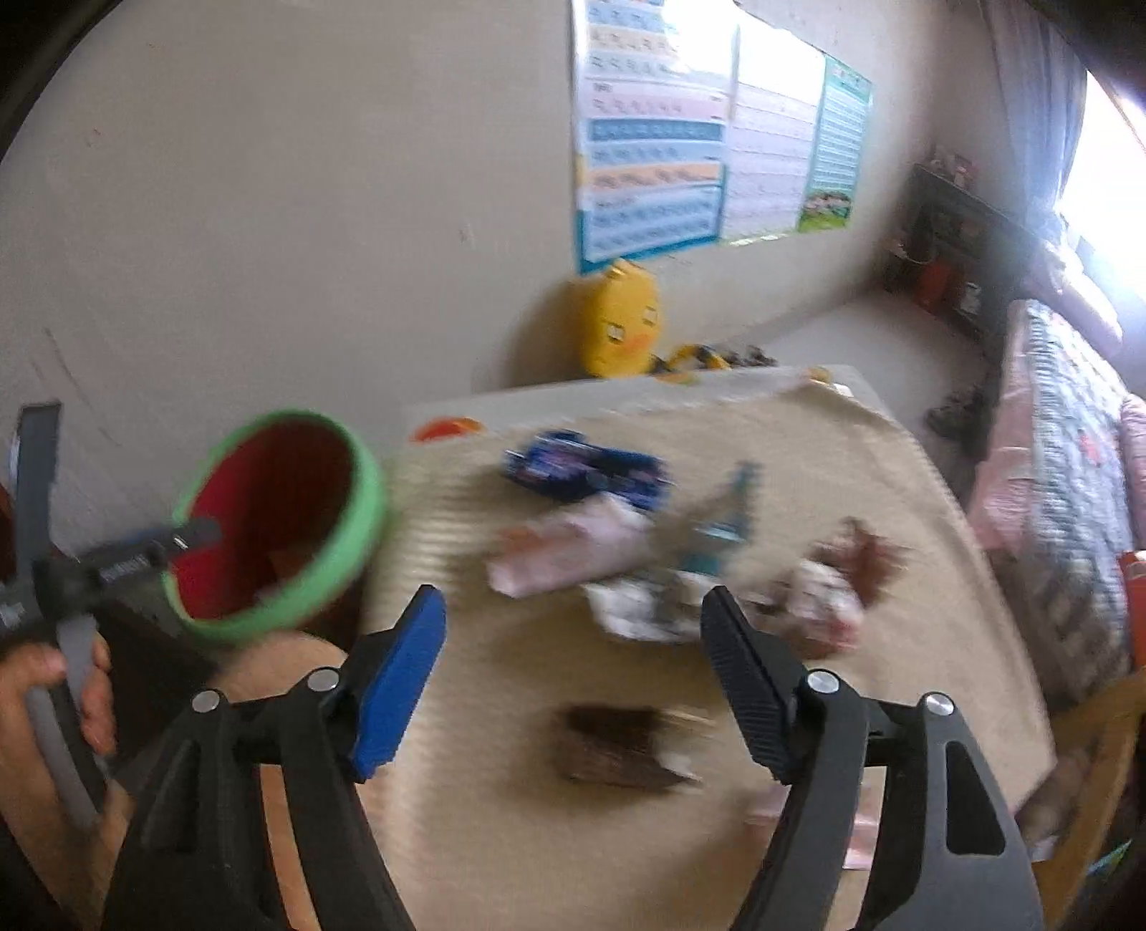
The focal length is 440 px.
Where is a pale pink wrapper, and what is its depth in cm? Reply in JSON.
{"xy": [566, 552], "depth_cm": 28.0}
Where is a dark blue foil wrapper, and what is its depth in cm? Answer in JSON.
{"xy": [581, 470], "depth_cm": 32.9}
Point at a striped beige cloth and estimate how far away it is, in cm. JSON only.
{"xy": [896, 488], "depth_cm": 34.6}
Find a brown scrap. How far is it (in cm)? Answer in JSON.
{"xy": [624, 745], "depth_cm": 21.8}
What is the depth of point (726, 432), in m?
0.392
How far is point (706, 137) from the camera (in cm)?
62.9
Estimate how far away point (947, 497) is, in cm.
33.4
